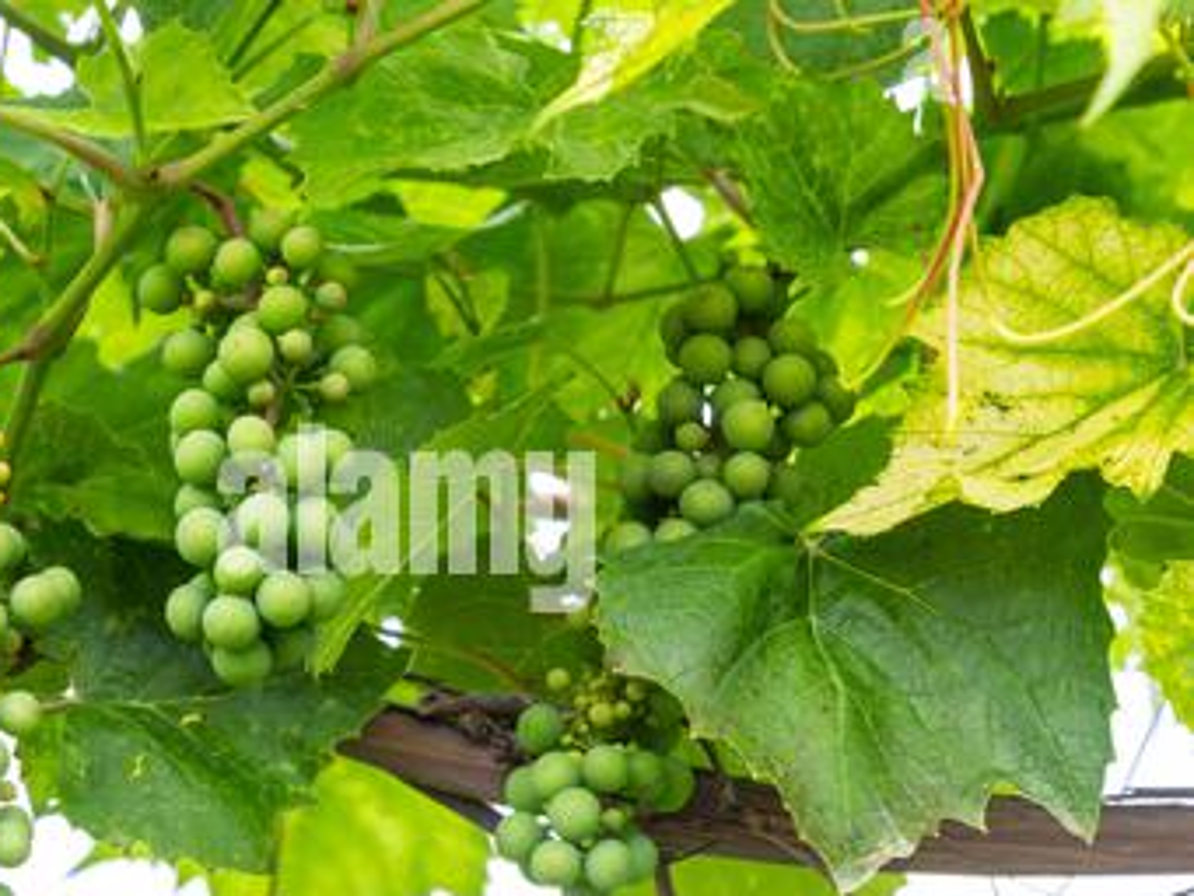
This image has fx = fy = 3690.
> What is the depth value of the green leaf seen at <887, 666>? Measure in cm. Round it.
96 centimeters
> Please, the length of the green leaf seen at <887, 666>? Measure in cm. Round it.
13 centimeters
